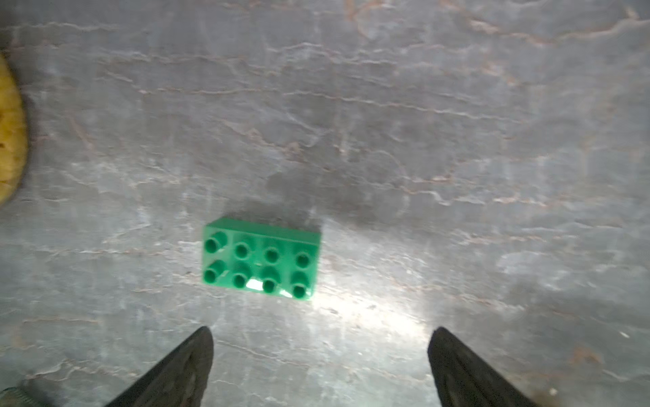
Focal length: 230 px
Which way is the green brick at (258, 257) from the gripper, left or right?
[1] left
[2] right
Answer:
[1]
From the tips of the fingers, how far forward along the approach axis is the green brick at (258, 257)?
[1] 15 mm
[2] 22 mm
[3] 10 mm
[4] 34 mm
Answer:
[4]
